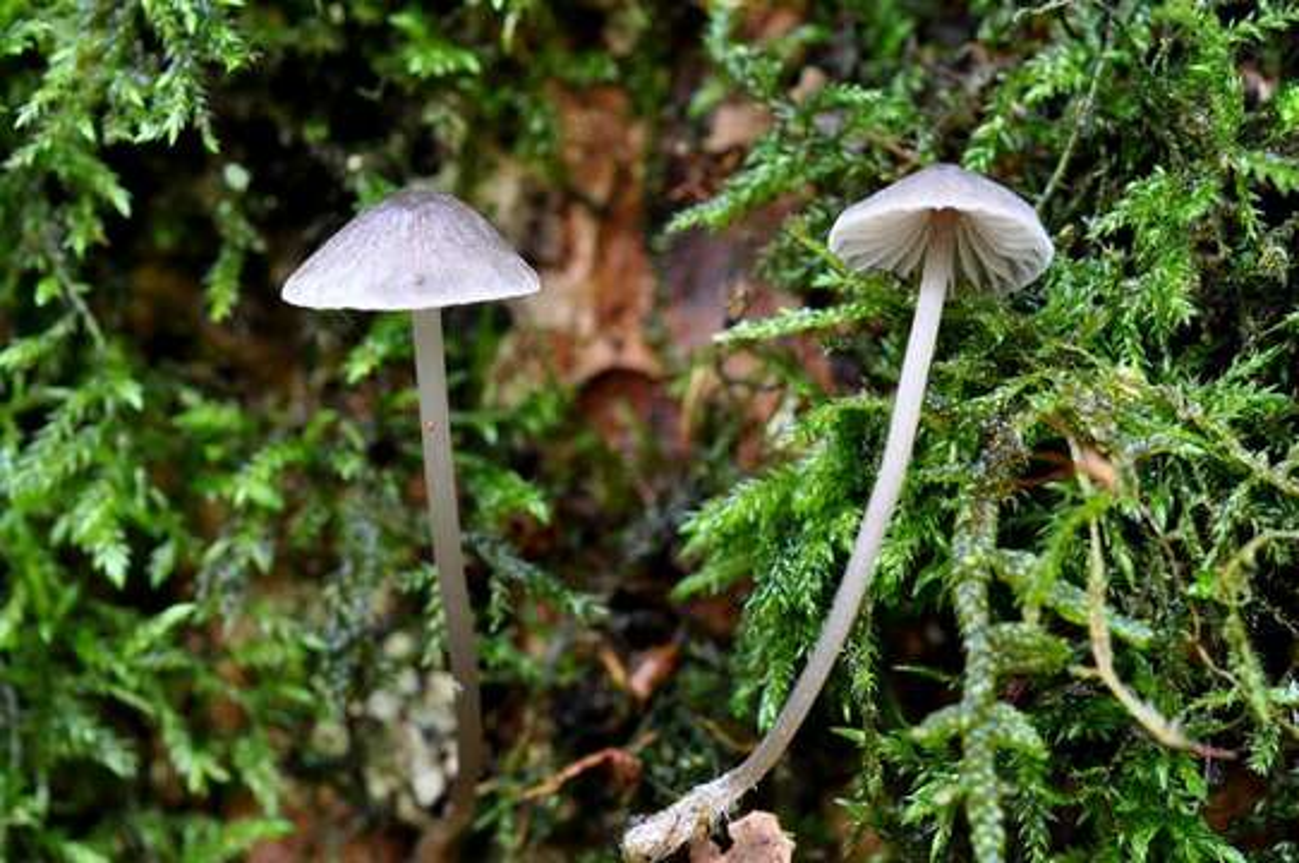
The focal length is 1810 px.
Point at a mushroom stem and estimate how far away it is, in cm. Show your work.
Pixel: (449, 554)
Opposite edges: (425, 310), (468, 818)
Apparent size = sqrt((468 - 425)^2 + (818 - 310)^2) = 510 px
True size: about 4.6 cm
Distance from the camera = focal length * true size / apparent size = 1810 * 4.6 / 510 = 16.3 cm
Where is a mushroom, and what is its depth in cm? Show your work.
Pixel: (427, 284)
Opposite edges: (403, 192), (470, 816)
Apparent size = sqrt((470 - 403)^2 + (816 - 192)^2) = 628 px
True size: about 5.2 cm
Distance from the camera = focal length * true size / apparent size = 1810 * 5.2 / 628 = 15.0 cm
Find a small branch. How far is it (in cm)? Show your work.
Pixel: (1113, 677)
Opposite edges: (1089, 523), (1175, 749)
Apparent size = sqrt((1175 - 1089)^2 + (749 - 523)^2) = 242 px
True size: about 1.8 cm
Distance from the camera = focal length * true size / apparent size = 1810 * 1.8 / 242 = 13.5 cm
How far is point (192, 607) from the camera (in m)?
0.186
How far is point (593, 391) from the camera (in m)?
0.200
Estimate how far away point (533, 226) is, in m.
0.198
